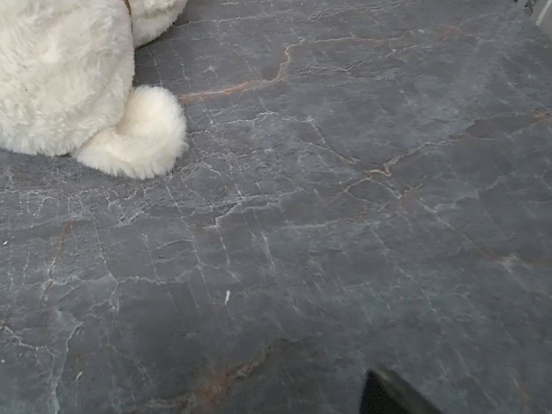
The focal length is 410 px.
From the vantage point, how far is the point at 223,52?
29.6 centimetres

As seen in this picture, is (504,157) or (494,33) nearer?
(504,157)

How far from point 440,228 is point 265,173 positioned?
0.09 m

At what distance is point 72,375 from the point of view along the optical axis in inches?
6.25

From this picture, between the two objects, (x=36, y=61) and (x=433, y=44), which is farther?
(x=433, y=44)

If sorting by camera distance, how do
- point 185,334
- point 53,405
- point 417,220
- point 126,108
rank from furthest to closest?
1. point 417,220
2. point 126,108
3. point 185,334
4. point 53,405

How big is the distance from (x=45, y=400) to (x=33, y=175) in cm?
11.1

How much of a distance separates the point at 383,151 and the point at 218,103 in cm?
10.3

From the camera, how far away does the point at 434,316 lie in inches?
8.24

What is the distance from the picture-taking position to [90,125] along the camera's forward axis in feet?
0.60

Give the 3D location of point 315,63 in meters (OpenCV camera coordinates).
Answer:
(0.026, -0.098, 0.305)

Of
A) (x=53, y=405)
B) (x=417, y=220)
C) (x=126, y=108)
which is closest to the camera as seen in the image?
(x=53, y=405)

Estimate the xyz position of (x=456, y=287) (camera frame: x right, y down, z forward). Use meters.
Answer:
(0.078, 0.032, 0.220)

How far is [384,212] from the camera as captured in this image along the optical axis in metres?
0.24

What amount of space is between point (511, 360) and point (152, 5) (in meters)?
0.25

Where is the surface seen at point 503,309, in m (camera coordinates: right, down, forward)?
(0.095, 0.040, 0.219)

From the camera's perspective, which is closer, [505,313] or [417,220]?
[505,313]

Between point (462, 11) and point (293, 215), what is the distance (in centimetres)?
26.4

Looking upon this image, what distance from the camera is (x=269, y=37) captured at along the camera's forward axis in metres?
0.32

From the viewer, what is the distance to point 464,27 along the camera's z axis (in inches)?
14.25

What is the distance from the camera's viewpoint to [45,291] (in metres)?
0.17

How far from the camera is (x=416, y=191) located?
0.25 metres

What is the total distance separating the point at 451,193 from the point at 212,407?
0.546 ft
